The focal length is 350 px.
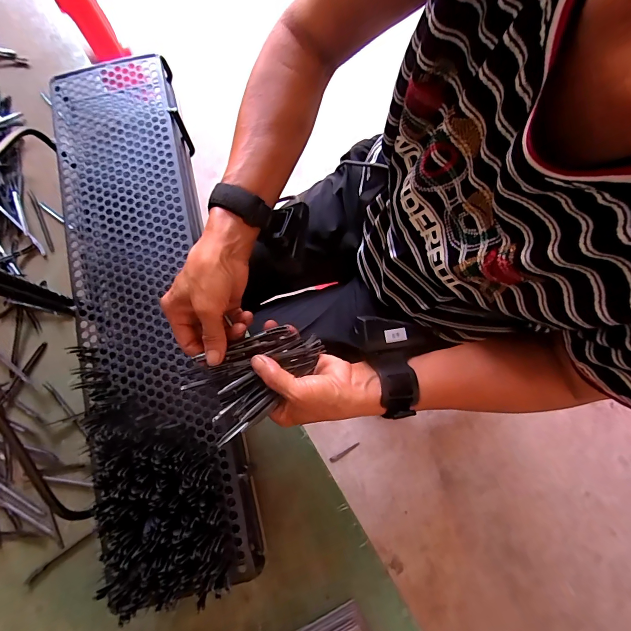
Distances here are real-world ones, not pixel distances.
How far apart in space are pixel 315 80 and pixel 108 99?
0.864 feet

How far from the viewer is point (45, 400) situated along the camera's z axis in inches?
16.63

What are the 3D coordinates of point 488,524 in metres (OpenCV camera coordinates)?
(0.453, 0.550, 0.923)

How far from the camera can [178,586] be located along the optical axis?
0.950 feet

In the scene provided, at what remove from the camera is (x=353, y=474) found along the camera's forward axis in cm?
95.4

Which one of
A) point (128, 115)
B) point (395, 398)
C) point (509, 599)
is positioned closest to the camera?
point (395, 398)

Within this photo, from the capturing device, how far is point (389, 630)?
37.7 cm

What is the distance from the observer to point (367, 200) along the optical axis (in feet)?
1.495

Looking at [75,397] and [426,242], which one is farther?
[75,397]

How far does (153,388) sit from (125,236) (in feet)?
0.569

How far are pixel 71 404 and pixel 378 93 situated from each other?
1125mm

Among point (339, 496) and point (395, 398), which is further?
point (339, 496)

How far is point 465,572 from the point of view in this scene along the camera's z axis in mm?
912

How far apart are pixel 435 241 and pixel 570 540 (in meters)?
1.066

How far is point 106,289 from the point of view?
0.375 meters

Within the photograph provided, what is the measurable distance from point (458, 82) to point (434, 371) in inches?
9.08

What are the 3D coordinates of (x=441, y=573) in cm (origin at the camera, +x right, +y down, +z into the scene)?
(33.1, 68.2, 91.8)

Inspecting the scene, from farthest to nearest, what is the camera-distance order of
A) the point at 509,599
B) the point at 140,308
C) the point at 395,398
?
1. the point at 509,599
2. the point at 140,308
3. the point at 395,398

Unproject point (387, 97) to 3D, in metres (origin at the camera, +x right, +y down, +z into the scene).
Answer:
(0.217, -0.668, 1.096)

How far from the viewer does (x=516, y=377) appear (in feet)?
1.082

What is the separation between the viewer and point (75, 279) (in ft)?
1.231

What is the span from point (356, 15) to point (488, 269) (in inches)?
8.90

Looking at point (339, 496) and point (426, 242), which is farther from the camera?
point (339, 496)
